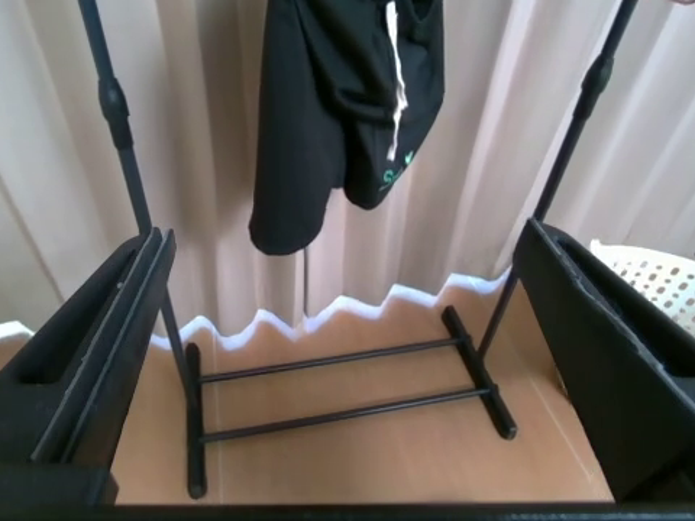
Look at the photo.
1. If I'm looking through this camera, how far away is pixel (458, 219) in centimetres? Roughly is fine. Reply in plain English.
Looks like 129 centimeters.
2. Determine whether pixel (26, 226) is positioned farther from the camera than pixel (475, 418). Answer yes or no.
No.
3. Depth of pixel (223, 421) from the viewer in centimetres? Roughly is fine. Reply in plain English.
Pixel (223, 421) sits about 117 centimeters away.
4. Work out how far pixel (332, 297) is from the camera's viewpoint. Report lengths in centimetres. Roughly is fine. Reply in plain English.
I'd say 145 centimeters.
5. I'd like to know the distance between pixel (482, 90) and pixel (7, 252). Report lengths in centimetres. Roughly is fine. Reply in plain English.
Close to 116 centimeters.
